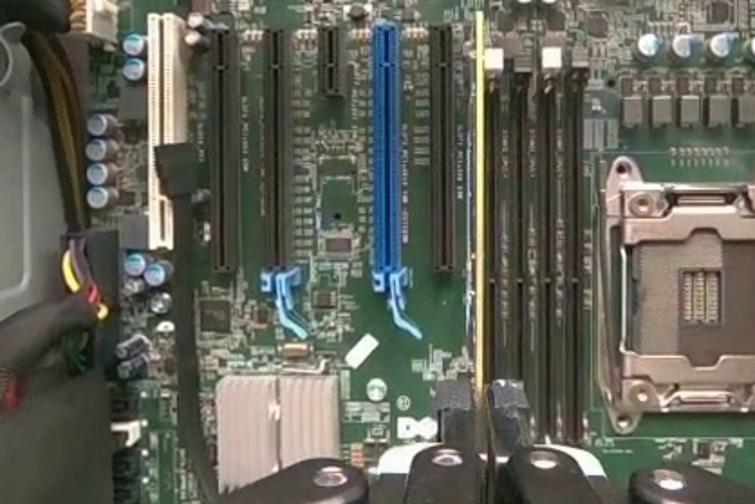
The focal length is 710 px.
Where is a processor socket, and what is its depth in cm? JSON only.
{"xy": [701, 261], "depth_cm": 26.2}
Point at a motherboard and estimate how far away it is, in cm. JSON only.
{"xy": [508, 145], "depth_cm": 26.5}
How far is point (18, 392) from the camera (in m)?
0.21
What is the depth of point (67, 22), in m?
0.23
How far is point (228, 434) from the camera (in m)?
0.26
